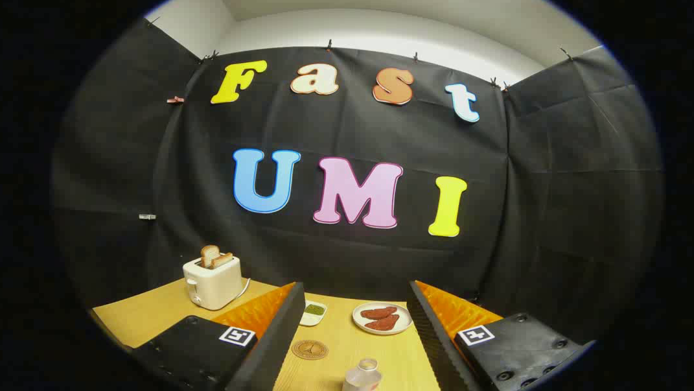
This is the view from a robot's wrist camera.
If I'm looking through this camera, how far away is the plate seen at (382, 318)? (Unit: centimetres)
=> 56.9 cm or so.
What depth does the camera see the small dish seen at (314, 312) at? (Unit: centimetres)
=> About 57.0 cm from the camera.
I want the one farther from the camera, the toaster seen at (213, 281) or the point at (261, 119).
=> The point at (261, 119), it's more distant.
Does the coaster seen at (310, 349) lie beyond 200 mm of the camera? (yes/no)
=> Yes
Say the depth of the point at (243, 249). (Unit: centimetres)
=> Maybe 85.5 cm.
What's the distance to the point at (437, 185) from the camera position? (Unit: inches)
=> 33.7 in, roughly.
